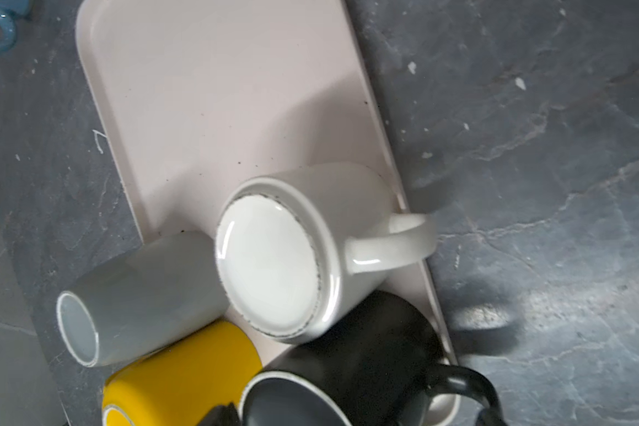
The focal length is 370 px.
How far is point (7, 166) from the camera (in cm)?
51.3
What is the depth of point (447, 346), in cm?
21.8
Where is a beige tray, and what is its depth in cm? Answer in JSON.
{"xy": [223, 66], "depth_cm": 28.1}
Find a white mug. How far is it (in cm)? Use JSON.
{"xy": [311, 238], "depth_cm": 16.7}
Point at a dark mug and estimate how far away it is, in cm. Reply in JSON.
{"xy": [333, 406], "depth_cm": 16.4}
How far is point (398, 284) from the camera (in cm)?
24.0
